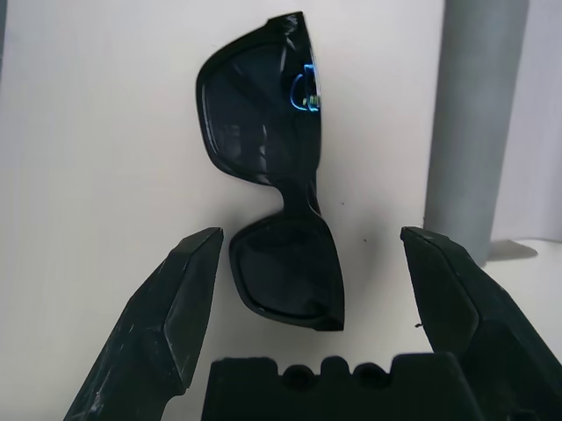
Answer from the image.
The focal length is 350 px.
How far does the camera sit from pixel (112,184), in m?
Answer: approx. 0.153 meters
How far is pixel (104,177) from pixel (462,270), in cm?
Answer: approx. 14.1 centimeters
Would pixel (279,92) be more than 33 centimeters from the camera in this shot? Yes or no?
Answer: no
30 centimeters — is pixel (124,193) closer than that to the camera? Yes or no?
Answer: yes
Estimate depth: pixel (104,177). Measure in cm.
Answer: approx. 15.1 centimeters
